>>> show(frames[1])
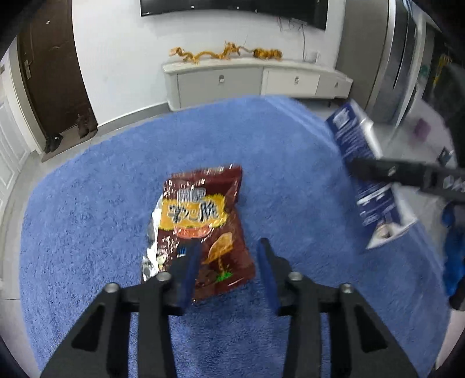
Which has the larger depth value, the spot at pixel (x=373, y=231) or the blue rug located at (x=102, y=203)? The blue rug located at (x=102, y=203)
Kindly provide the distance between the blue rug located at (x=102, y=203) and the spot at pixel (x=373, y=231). 287 millimeters
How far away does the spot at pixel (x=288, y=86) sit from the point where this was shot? 1169 millimeters
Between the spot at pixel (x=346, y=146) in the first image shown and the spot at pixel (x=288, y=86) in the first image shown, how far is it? 1374 millimeters
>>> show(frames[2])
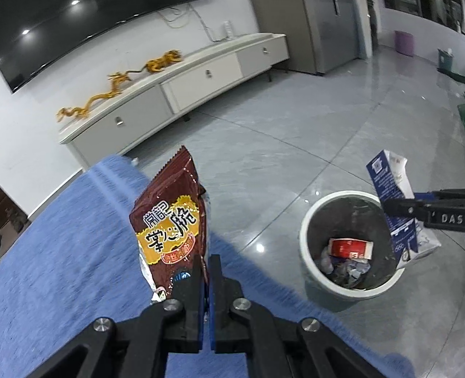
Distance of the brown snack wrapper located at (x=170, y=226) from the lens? 134 millimeters
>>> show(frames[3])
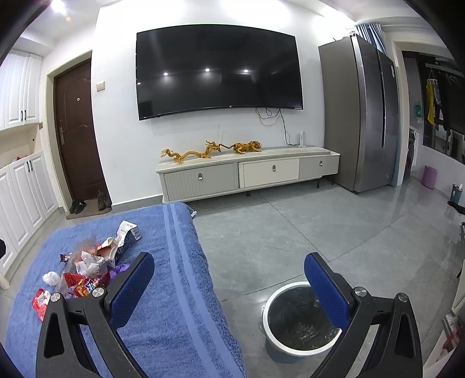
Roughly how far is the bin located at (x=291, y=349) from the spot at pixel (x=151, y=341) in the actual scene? 321 millimeters
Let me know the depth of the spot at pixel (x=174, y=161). 1432 millimeters
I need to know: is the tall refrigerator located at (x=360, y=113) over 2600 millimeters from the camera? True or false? False
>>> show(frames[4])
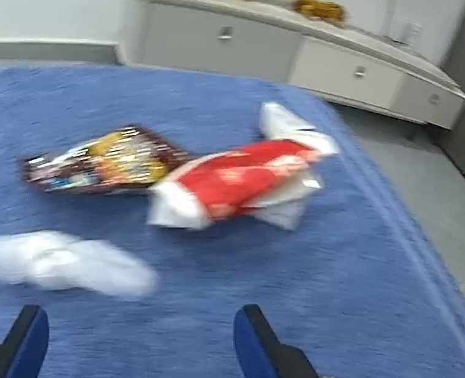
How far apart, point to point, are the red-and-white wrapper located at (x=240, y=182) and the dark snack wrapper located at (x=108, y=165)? 111 millimeters
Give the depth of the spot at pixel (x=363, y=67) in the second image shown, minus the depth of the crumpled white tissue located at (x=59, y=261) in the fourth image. 1542 millimeters
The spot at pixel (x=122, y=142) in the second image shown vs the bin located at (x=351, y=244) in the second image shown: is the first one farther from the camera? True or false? True
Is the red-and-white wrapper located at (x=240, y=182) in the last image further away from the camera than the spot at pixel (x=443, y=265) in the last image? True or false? False
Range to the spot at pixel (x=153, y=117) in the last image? 379 millimeters
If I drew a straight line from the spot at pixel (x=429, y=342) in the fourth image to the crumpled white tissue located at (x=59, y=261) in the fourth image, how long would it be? 298 millimeters
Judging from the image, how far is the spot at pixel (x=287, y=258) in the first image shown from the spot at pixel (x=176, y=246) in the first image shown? 97 millimeters
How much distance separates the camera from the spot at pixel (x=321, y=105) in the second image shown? 1294 millimeters
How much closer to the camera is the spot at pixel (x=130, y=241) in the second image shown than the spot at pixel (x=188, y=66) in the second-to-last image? 905 millimeters
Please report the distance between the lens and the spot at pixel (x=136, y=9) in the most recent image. 1110 millimeters
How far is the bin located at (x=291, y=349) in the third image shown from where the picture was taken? 303 millimeters
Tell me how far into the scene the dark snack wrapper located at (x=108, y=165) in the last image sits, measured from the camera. 289 millimeters
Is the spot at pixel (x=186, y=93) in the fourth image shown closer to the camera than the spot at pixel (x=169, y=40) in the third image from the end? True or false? True
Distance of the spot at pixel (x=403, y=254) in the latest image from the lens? 348 millimeters
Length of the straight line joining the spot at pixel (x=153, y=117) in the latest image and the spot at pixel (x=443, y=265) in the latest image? 349 millimeters
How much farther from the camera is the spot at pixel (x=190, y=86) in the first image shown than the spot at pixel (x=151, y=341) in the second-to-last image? 729 millimeters
